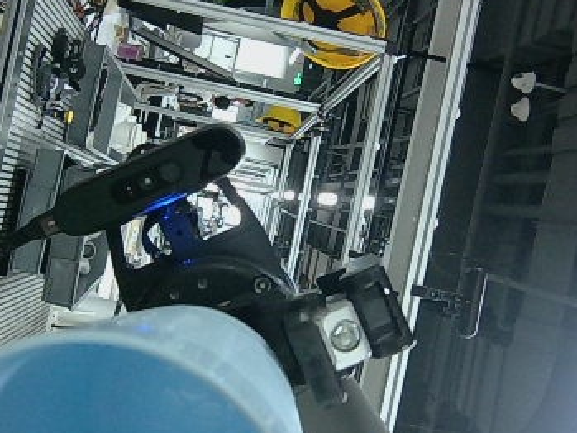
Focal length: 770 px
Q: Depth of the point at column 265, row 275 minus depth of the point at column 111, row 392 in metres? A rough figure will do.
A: The point at column 265, row 275 is more remote from the camera than the point at column 111, row 392 by 0.09 m.
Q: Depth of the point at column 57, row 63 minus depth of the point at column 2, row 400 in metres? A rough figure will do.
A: The point at column 57, row 63 is more remote from the camera than the point at column 2, row 400 by 2.03 m.
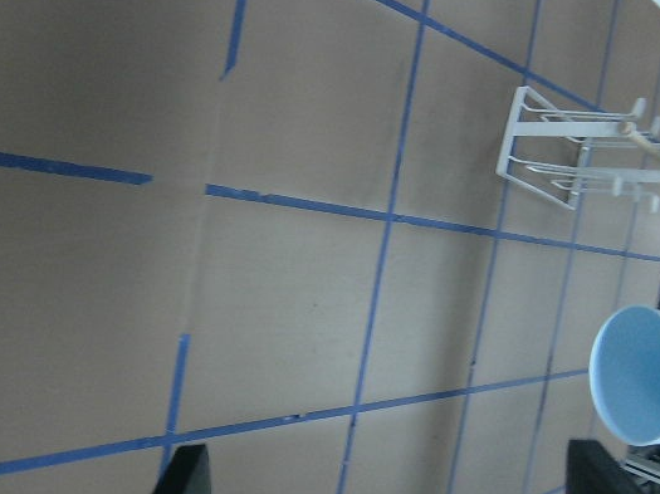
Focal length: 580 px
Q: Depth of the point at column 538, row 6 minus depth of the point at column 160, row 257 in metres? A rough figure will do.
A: The point at column 538, row 6 is more remote from the camera than the point at column 160, row 257 by 0.33 m.
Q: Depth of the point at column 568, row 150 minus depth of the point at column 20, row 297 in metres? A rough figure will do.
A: The point at column 568, row 150 is more remote from the camera than the point at column 20, row 297 by 0.52 m.
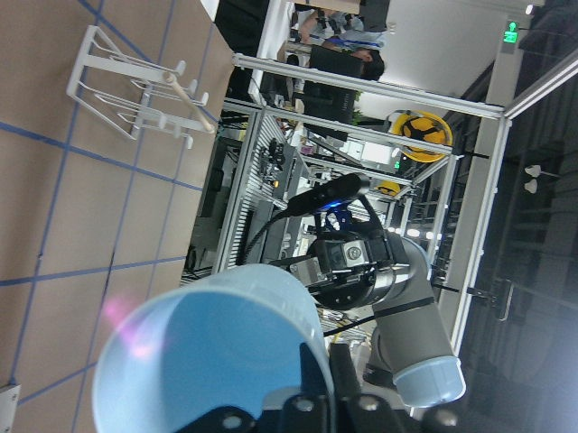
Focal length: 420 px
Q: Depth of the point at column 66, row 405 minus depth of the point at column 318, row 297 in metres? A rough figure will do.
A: The point at column 66, row 405 is more remote from the camera than the point at column 318, row 297 by 0.42 m.
